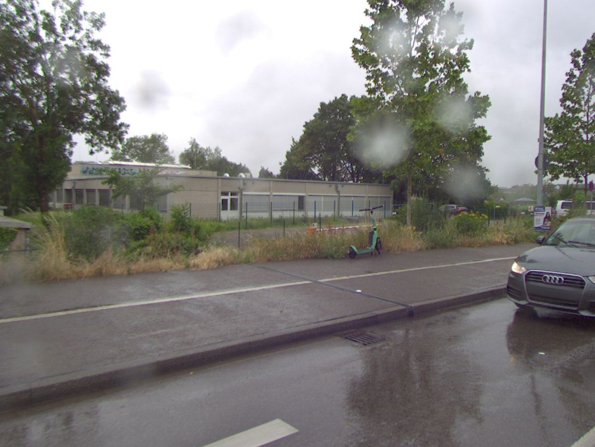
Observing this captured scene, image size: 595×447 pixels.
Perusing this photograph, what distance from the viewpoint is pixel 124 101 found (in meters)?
32.6

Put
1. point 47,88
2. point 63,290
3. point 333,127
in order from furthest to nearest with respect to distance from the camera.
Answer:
point 333,127 → point 47,88 → point 63,290

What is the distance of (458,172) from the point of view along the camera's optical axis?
181 ft

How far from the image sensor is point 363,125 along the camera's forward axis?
13625 mm

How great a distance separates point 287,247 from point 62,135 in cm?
2386

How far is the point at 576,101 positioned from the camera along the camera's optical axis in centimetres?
2181

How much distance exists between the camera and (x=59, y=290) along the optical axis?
678cm

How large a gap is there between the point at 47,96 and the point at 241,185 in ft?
64.1

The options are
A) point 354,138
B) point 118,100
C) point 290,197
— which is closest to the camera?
point 354,138

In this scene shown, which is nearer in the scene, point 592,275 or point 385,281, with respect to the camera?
point 592,275

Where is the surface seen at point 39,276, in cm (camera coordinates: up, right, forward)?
(-78, -393, 742)

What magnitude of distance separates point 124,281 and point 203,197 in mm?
36321

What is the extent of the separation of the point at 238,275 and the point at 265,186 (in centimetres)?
3955

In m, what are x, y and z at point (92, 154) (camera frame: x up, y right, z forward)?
(4.44, -13.69, 32.15)

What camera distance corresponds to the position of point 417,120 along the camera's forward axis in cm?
1261

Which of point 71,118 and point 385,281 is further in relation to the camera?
point 71,118

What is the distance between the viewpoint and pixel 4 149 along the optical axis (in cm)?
2712

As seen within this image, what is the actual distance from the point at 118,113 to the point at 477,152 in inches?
1875

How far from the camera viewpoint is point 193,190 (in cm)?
4269

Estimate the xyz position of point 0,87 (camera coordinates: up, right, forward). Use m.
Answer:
(7.57, -17.24, 27.77)

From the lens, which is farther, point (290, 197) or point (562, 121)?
point (290, 197)

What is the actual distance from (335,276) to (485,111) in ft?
26.7

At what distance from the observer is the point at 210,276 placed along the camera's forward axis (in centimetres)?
816
